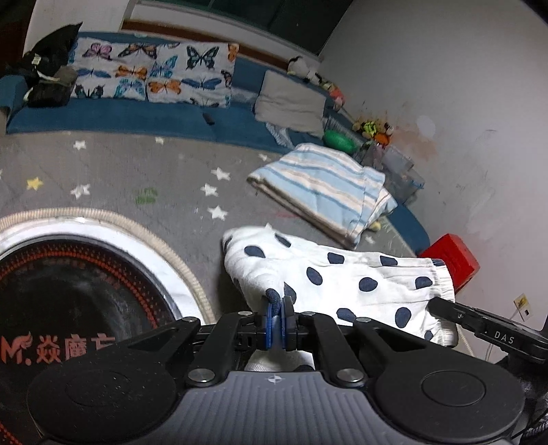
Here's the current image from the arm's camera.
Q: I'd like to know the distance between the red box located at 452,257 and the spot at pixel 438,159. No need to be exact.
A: 76 centimetres
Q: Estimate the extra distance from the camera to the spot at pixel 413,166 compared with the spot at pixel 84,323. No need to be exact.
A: 148 centimetres
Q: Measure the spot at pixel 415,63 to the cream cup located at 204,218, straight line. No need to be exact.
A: There isn't a cream cup in this view.
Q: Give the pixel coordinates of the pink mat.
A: I can't find the pink mat in this picture.
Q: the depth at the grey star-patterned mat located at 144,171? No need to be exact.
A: 30 centimetres
